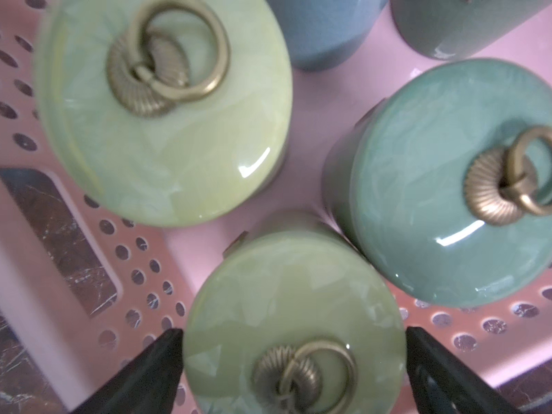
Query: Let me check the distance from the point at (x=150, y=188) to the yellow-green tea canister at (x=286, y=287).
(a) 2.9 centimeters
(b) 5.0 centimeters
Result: b
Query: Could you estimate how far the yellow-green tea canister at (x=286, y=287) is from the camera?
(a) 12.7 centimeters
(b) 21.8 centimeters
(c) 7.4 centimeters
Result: c
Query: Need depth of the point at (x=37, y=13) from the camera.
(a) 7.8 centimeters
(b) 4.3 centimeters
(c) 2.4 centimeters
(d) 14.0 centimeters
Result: d
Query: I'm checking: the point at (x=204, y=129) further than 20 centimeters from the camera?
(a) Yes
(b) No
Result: b
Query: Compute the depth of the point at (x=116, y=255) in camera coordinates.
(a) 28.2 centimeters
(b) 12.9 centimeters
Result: b
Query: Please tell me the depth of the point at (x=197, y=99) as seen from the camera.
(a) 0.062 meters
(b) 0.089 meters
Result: a
